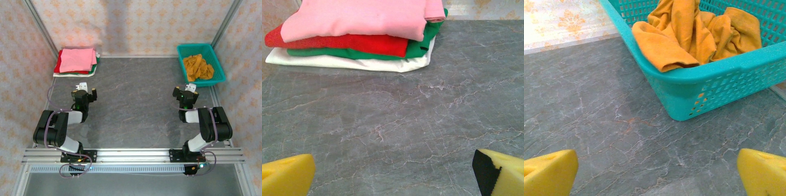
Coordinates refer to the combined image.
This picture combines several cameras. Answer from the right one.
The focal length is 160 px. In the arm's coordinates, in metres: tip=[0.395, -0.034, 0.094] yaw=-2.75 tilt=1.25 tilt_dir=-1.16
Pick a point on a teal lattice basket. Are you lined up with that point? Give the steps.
Teal lattice basket: at (708, 87)
Where the gripper would land if lowered vertically: (662, 194)
Gap right in the picture ≈ 0.046 m
Gap up in the picture ≈ 0.067 m
Picture right, in the arm's axes = (cos(yaw), sin(yaw)) = (cos(-2.75), sin(-2.75)) = (-0.924, -0.382)
Picture up, in the arm's axes = (-sin(yaw), cos(yaw)) = (0.382, -0.924)
Move = gap right × picture right + gap up × picture up = 0.046 × (-0.924, -0.382) + 0.067 × (0.382, -0.924) = (-0.017, -0.079) m
Target = tip + move = (0.395, -0.034) + (-0.017, -0.079) = (0.378, -0.113) m
Distance to move = √((-0.017)² + (-0.079)²) = 0.081 m
Lined up (within 0.02 m)? 0.081 ≥ 0.02, so no
